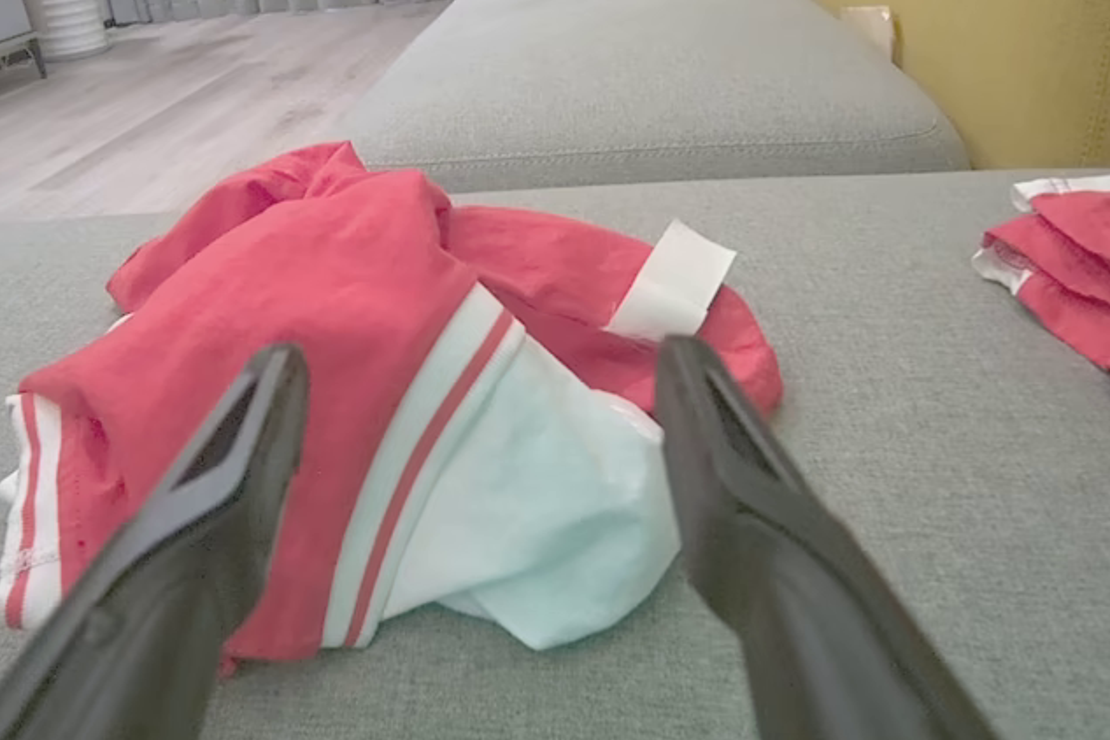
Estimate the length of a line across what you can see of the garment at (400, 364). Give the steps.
True span ≈ 12.0 cm
Edges: (362, 644), (427, 178)
Apparent span = √((427 − 362)² + (644 − 178)²) = 471 px
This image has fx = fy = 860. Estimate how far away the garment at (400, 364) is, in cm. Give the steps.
Distance from the camera = focal length × true span ÷ apparent span = 860 × 12.0 ÷ 471 = 21.9 cm
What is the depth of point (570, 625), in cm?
20.8
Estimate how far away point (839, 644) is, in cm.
6.6
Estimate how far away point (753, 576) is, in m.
0.077
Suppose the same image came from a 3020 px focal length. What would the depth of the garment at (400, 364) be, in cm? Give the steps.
Distance from the camera = focal length × true span ÷ apparent span = 3020 × 12.0 ÷ 471 = 76.9 cm
